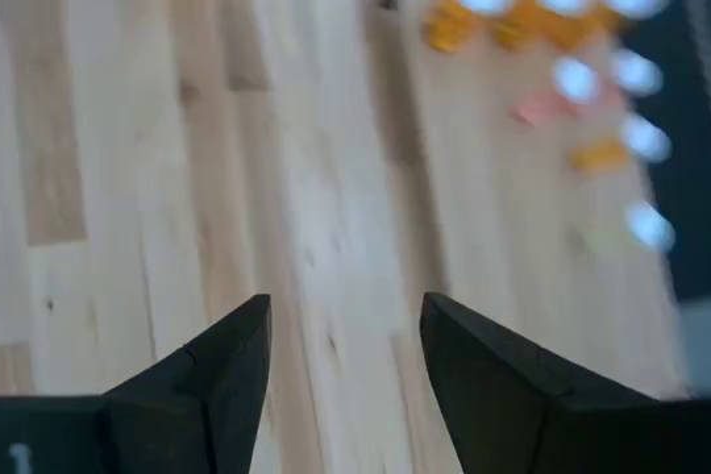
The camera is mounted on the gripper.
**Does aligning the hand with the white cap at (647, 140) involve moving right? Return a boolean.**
True

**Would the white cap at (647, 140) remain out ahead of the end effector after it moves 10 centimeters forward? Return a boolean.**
True

